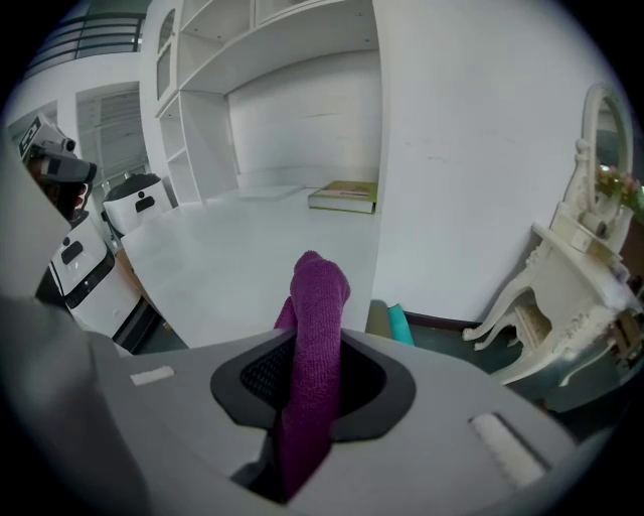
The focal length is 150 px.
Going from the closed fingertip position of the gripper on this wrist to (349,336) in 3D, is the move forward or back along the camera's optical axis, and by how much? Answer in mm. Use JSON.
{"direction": "back", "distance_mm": 23}

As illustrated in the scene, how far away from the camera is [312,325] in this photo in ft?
0.26

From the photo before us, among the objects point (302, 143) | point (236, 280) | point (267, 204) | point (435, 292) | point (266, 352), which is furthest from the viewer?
point (435, 292)

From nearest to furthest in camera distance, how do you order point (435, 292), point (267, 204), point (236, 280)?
point (236, 280)
point (267, 204)
point (435, 292)

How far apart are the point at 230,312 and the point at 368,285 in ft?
0.48

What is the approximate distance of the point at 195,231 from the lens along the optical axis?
12.46 inches

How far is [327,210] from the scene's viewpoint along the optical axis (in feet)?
1.18

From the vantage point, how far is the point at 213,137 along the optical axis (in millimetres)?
505

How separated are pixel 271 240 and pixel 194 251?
0.15m

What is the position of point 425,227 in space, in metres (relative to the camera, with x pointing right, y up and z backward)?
(0.415, 0.101, -0.530)

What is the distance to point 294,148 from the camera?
542mm

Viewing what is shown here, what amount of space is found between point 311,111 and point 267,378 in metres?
0.69

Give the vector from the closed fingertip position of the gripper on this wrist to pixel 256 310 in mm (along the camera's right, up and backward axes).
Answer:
(-56, -4, -32)

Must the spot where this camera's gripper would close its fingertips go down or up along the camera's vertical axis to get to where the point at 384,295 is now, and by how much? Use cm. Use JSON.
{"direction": "down", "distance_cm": 18.5}

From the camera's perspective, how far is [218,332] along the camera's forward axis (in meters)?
0.12

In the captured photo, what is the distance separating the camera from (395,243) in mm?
613

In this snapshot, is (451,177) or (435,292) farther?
(435,292)

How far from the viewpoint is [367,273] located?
175 millimetres

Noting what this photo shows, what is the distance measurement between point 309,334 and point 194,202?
2.961 feet

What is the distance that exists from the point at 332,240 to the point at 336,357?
7.33 inches

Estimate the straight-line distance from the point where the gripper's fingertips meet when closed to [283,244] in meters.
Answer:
0.16

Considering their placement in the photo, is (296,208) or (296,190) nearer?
(296,208)

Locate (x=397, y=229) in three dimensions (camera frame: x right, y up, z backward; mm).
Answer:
(317, 96, -579)

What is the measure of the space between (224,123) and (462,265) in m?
1.28

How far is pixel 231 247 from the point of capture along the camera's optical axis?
0.793 ft

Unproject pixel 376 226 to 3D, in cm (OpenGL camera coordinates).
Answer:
(10.7, 5.0, -27.6)

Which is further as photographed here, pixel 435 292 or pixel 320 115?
pixel 435 292
